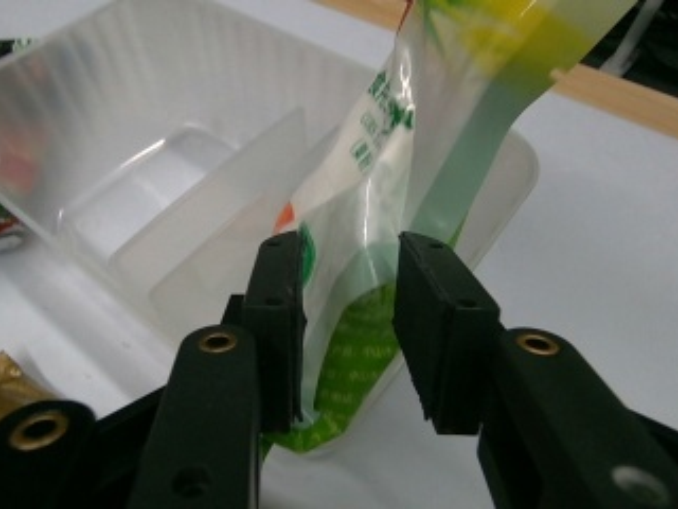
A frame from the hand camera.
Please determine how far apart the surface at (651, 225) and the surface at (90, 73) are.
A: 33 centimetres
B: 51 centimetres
A
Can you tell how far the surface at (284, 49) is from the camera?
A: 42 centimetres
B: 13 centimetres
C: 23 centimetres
C
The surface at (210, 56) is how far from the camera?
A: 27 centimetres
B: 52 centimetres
A
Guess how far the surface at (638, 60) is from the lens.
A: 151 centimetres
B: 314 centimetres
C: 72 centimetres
A
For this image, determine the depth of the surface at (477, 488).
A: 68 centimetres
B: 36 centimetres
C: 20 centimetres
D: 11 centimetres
C
